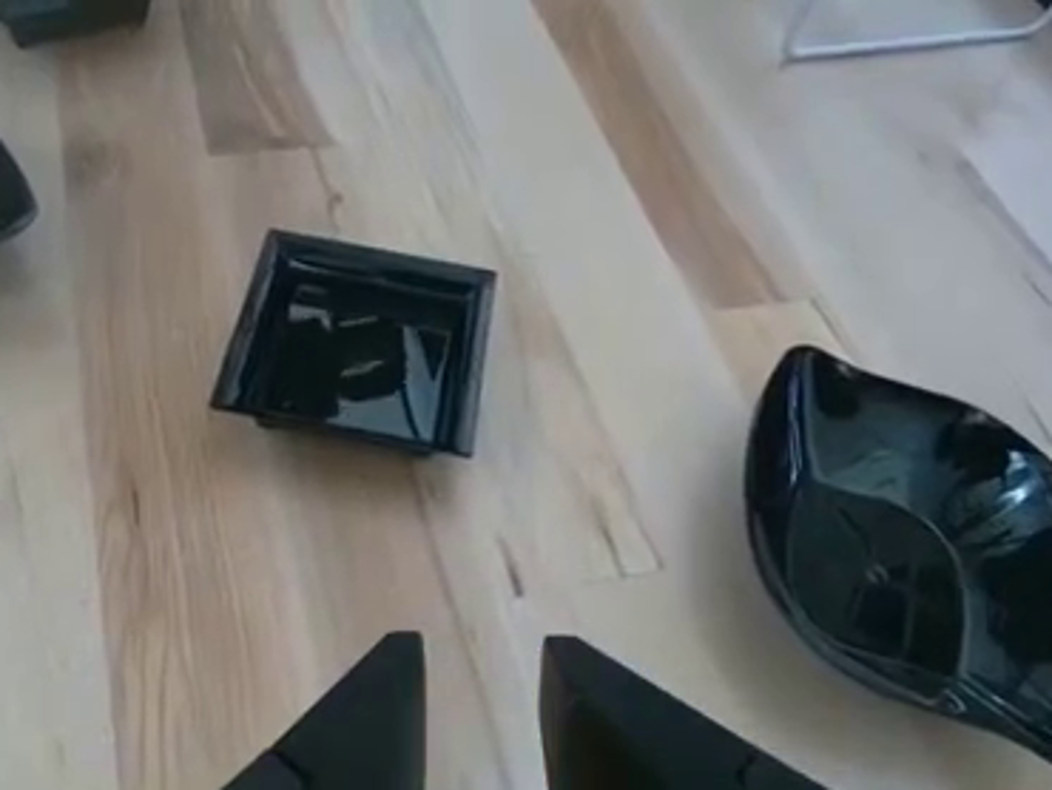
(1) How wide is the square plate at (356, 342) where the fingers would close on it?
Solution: 63 millimeters
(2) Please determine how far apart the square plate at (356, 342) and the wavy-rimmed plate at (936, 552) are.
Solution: 148 millimeters
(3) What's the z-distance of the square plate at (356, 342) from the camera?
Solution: 241 millimeters
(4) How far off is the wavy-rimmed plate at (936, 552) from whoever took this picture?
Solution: 214 millimeters
